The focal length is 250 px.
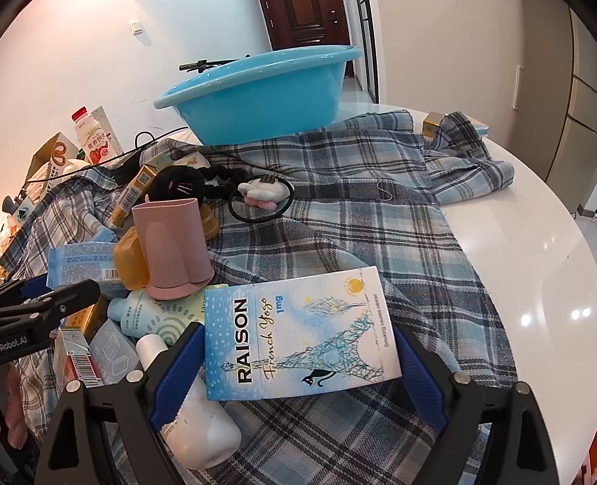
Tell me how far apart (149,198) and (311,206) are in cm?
15.0

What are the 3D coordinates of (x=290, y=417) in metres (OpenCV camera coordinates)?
(-0.004, 0.093, 0.108)

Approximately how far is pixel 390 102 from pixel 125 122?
1.444 metres

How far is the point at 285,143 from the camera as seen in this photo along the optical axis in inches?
9.96

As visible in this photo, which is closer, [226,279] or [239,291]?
[239,291]

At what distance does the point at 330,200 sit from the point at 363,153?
81 millimetres

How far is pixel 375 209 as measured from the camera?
0.199 meters

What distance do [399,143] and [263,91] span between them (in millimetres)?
155

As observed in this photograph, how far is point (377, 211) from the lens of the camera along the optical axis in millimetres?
197

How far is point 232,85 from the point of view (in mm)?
190

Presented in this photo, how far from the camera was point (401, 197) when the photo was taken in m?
0.197

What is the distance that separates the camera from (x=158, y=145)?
0.315 meters

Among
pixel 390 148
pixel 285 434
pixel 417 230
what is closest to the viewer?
pixel 285 434

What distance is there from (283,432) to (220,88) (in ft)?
0.887

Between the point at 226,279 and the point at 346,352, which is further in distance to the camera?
the point at 226,279

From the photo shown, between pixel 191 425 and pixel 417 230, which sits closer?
pixel 191 425

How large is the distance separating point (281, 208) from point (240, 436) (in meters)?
0.162

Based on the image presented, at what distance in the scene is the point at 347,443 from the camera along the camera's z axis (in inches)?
3.74

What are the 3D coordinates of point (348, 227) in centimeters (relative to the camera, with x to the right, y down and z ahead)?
(3.9, -1.2, 19.3)

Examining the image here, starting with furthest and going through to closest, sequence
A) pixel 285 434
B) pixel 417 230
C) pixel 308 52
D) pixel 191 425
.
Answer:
pixel 308 52 > pixel 417 230 > pixel 285 434 > pixel 191 425

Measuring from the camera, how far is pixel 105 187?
347mm

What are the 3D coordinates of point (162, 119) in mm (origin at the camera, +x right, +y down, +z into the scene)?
(-770, -717, 1131)

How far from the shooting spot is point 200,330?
10.1cm
